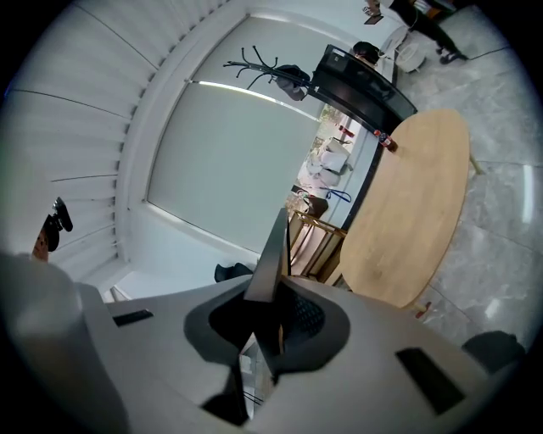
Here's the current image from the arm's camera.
Question: Farther one, the point at <293, 234> or the point at <274, 197>?
Options: the point at <293, 234> | the point at <274, 197>
Answer: the point at <274, 197>

Question: distance from camera to the point at <265, 225>?
Options: 1.52m | 2.15m
Answer: 1.52m

Question: Depth to the point at <199, 144>, please.
Options: 1.27m | 2.36m
Answer: 1.27m

Question: Estimate, in the real 3D scene, the distance from the point at <199, 144> to the point at <222, 270>.
Options: 2.87m | 1.45m
Answer: 1.45m

Question: What distance separates the point at <341, 278> from the camera?
Options: 1.93m | 1.09m | 0.62m | 0.35m
Answer: 1.09m

Question: I want to know how far the point at <215, 198> is from the camera.
Options: 2.97m | 2.06m | 1.43m
Answer: 1.43m

